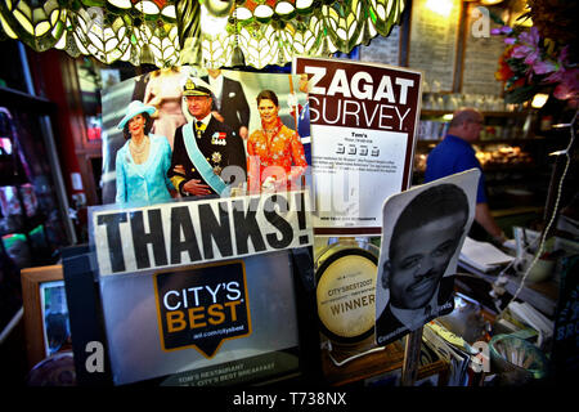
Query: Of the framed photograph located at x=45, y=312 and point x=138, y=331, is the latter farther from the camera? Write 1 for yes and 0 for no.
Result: 0
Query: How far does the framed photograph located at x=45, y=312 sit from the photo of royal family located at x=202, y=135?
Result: Estimated: 334 mm.
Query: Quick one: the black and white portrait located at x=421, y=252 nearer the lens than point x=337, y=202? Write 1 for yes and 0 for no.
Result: 1
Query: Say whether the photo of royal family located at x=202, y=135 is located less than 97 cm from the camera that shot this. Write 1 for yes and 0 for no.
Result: 1
